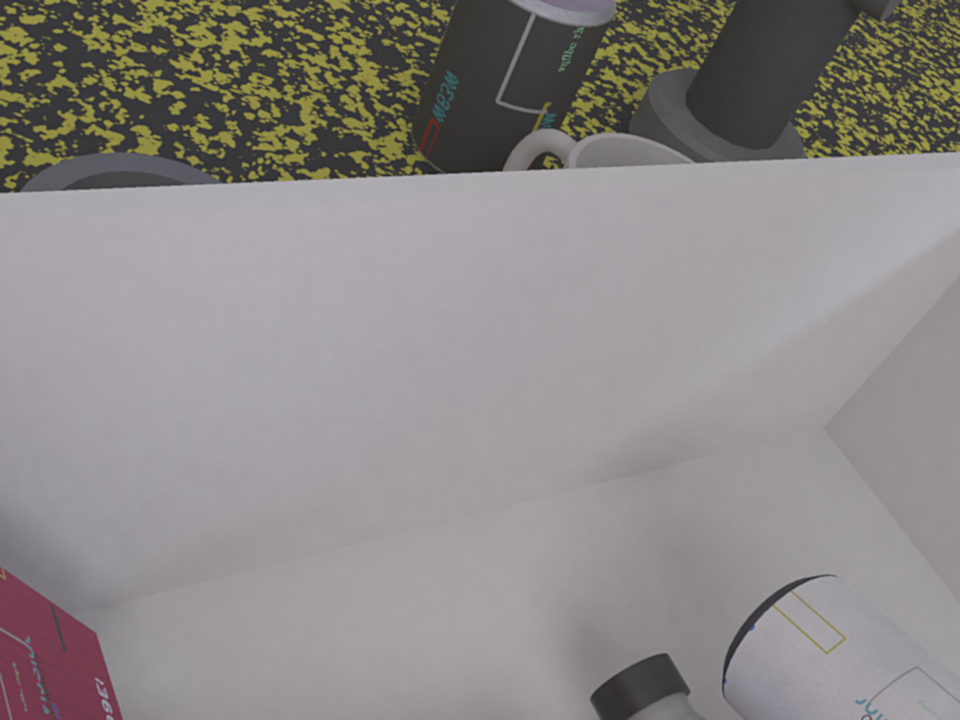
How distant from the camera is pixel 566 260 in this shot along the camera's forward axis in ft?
1.014

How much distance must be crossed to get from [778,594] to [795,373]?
0.510ft

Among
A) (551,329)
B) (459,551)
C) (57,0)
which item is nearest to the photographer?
(551,329)

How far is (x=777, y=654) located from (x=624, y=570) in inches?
4.60

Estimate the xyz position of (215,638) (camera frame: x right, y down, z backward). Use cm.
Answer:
(-8.5, 9.0, -34.6)

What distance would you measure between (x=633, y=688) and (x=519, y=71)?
0.983 ft

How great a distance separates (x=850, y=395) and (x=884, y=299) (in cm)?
8.3

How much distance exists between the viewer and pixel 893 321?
462 millimetres

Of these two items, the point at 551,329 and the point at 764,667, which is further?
the point at 551,329

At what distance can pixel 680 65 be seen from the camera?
75.1 cm

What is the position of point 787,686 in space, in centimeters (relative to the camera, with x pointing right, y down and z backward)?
(8.8, 9.3, -30.5)

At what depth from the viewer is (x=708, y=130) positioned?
0.625 meters

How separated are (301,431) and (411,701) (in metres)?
0.105

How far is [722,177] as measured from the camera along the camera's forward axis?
0.316 meters

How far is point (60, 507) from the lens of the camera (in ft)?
0.948

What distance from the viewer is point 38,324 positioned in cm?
23.4

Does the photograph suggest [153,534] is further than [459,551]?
No

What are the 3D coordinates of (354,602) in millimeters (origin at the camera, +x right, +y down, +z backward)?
(-44, 84, -372)

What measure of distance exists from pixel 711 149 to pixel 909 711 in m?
0.390

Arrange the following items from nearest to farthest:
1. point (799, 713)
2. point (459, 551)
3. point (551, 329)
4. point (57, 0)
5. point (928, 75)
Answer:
point (799, 713), point (551, 329), point (459, 551), point (57, 0), point (928, 75)

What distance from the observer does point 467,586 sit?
0.393m

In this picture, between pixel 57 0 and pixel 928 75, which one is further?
pixel 928 75

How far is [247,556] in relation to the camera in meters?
0.358
